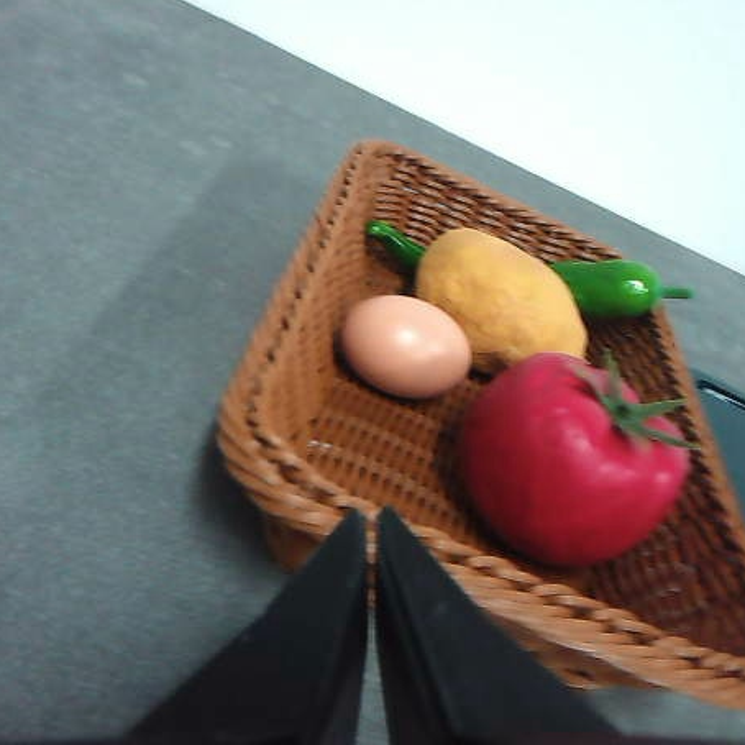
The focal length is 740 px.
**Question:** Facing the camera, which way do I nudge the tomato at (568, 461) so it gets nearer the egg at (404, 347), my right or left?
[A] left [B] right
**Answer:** B

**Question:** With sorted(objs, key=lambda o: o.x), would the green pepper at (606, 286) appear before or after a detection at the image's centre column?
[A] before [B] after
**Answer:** B

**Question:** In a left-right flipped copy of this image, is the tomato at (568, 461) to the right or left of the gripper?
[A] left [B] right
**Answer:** A

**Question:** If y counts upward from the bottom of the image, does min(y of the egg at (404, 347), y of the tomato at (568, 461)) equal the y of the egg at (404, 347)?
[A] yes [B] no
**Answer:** B

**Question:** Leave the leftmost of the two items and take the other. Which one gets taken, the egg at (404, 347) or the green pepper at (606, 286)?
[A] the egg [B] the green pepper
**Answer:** B

